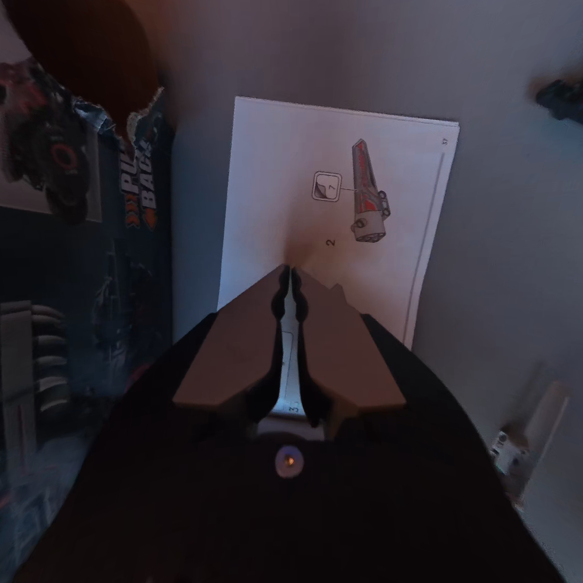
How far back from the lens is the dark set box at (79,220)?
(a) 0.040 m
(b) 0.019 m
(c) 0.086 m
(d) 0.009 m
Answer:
(c) 0.086 m
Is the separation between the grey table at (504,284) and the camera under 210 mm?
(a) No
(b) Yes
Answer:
(b) Yes
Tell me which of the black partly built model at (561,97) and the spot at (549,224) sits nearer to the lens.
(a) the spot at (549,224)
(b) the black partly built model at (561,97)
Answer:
(b) the black partly built model at (561,97)
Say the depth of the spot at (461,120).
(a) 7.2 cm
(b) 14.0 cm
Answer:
(b) 14.0 cm
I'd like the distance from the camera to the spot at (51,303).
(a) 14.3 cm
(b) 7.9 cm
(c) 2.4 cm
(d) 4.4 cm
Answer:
(b) 7.9 cm
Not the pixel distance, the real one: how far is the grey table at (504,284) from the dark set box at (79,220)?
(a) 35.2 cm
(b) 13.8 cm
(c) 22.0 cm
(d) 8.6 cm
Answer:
(c) 22.0 cm
